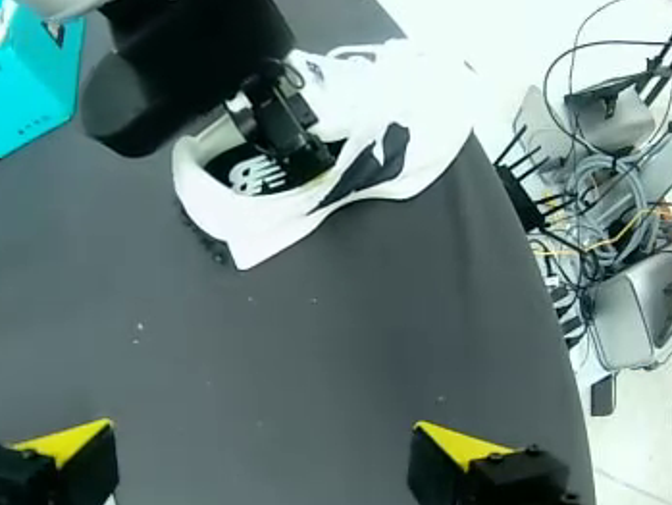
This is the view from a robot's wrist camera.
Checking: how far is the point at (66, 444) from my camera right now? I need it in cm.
6.9
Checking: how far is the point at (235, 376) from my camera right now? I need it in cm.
30.3
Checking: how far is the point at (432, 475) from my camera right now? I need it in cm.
9.1
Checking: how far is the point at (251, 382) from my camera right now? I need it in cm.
30.2
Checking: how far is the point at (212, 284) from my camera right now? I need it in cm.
33.0
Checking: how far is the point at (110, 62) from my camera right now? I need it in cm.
17.7
